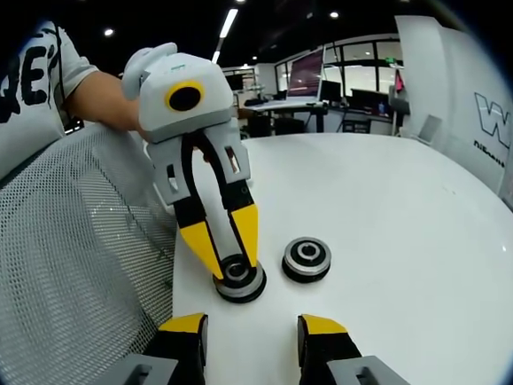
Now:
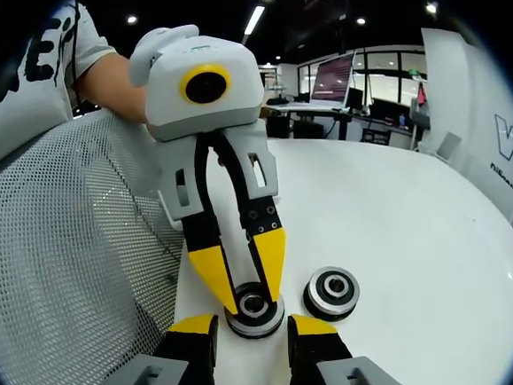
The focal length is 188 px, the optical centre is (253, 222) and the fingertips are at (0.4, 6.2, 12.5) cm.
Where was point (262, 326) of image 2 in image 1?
[244, 288]
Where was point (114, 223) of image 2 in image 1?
[111, 228]
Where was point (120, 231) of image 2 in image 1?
[117, 234]
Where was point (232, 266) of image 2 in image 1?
[217, 241]
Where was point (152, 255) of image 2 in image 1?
[148, 258]
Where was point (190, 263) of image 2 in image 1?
[182, 238]
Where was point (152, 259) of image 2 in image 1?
[149, 262]
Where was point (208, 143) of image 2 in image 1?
[192, 142]
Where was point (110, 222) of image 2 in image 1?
[107, 227]
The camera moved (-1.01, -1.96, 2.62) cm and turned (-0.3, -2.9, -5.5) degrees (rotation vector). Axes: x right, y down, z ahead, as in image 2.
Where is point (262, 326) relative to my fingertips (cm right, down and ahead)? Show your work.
Match in image 1: (244, 288)
Lens distortion: too large to triangulate
Depth by eye ~ 10.9 cm
Right of the camera ~ 0.6 cm
Down from the camera ~ 6.8 cm
From the fingertips = (right, down, depth) - fingertips = (0.6, 6.8, 10.9) - (0.4, 6.2, 12.5) = (0.2, 0.6, -1.6) cm
Between the fingers? yes
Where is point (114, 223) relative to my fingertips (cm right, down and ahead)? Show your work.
Match in image 1: (111, 228)
Lens distortion: too large to triangulate
Depth by eye ~ 14.7 cm
Right of the camera ~ -13.6 cm
Down from the camera ~ 0.1 cm
From the fingertips = (right, down, depth) - fingertips = (-13.6, 0.1, 14.7) - (0.4, 6.2, 12.5) = (-14.0, -6.1, 2.2) cm
Between the fingers? no
